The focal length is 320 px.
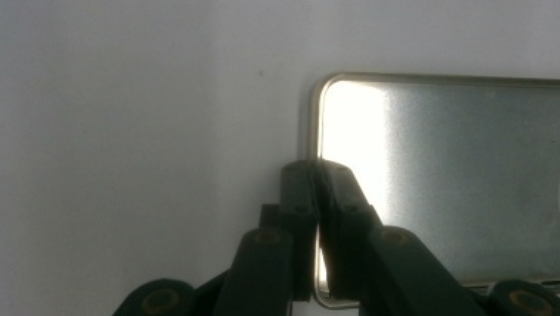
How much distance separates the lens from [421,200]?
0.116 meters

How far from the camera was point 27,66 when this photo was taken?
9.5 centimetres

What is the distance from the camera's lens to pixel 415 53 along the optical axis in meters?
0.111

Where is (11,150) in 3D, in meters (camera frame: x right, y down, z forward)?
(-0.080, -0.002, 0.096)

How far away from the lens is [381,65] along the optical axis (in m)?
0.110

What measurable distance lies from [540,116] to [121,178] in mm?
152

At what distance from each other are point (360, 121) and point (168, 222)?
0.072m

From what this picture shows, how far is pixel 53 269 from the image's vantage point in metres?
0.100

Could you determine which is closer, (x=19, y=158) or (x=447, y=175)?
(x=19, y=158)

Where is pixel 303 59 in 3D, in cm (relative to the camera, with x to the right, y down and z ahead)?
(0.8, -3.2, 10.6)

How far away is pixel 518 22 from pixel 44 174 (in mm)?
169

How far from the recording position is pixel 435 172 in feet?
0.380

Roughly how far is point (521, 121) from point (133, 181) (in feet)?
0.461

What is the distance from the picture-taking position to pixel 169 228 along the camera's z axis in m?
0.104

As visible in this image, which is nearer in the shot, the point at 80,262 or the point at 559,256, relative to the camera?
the point at 80,262

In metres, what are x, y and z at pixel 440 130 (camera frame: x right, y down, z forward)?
(0.058, -0.010, 0.115)

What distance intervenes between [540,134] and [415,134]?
0.052 metres

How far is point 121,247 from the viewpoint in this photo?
4.04 inches

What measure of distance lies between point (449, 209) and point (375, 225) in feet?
0.222

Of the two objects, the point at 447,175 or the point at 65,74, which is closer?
the point at 65,74

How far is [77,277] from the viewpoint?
102mm
